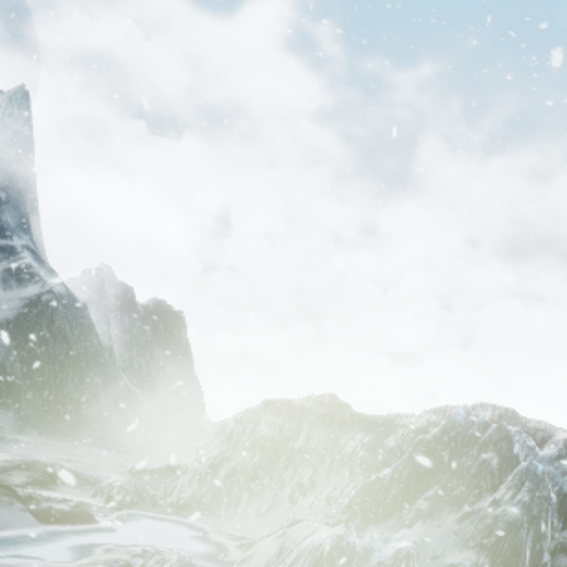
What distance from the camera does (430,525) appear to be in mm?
14393

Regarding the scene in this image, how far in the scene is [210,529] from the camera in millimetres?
16820

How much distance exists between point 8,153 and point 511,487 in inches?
2410

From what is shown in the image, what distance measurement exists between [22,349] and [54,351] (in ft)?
6.31

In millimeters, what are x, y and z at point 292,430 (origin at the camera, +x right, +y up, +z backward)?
(361, -5663, -21500)

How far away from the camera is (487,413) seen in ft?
71.0

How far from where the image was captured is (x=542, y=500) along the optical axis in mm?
14440

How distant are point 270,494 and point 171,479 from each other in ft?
11.8

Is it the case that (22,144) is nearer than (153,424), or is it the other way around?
(153,424)

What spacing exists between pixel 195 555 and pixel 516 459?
9.80 meters

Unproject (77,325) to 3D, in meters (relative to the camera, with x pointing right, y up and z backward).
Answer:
(-14.84, -3.49, -43.29)

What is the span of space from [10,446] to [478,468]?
73.9ft

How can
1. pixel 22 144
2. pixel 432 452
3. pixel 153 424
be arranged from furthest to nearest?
pixel 22 144 > pixel 153 424 > pixel 432 452

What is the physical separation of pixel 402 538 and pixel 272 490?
22.2 ft

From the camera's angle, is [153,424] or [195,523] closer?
[195,523]

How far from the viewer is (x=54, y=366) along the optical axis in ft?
128

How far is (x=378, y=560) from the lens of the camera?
12.3 m

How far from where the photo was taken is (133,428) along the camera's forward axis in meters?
41.8

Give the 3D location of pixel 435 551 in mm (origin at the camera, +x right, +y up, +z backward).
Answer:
(3743, -6589, -13260)

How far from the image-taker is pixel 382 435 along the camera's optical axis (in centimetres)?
2148

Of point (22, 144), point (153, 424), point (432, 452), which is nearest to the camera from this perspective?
point (432, 452)

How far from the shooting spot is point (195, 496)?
747 inches
